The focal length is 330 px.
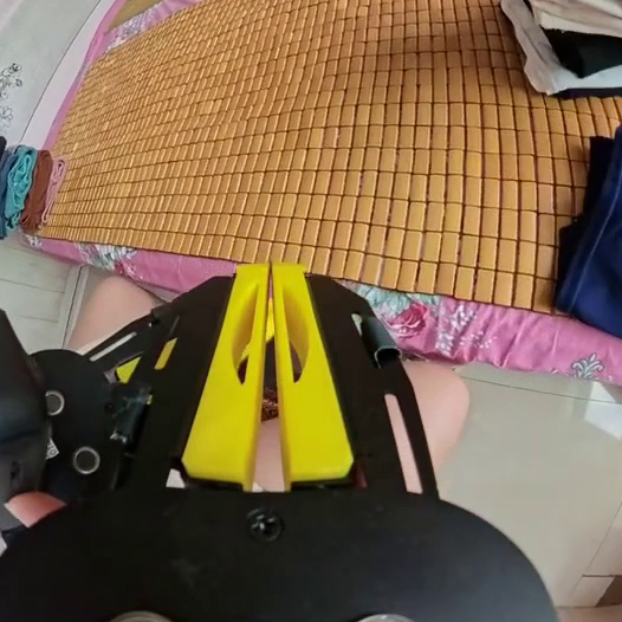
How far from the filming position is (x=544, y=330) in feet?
1.260

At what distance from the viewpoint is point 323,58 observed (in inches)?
22.19

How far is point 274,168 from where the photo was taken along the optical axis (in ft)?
1.880

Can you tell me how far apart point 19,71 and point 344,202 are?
1745mm

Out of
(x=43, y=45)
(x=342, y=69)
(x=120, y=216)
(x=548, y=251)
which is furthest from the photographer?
(x=43, y=45)

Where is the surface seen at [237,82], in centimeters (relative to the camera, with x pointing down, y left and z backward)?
(-54.2, 16.6, -65.5)

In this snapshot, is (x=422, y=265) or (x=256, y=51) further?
(x=256, y=51)

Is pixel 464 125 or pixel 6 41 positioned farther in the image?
pixel 6 41

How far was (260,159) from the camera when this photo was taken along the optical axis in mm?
589

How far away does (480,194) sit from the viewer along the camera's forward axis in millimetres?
429

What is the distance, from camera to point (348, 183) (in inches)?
20.10

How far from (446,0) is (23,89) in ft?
5.831

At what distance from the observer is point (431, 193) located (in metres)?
0.457

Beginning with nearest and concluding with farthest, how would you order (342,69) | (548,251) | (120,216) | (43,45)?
(548,251)
(342,69)
(120,216)
(43,45)

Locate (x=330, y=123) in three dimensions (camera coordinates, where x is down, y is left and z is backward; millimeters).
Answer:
(-332, -42, -534)

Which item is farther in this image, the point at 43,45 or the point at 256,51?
the point at 43,45

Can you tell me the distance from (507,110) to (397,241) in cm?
28.4

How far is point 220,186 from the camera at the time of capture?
62.1cm

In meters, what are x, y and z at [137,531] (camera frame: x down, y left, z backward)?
(0.038, 0.027, -0.044)

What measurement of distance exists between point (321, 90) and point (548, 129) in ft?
1.366

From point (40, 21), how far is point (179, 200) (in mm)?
1561

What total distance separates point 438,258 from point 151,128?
2.676ft

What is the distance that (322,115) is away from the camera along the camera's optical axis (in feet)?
1.786
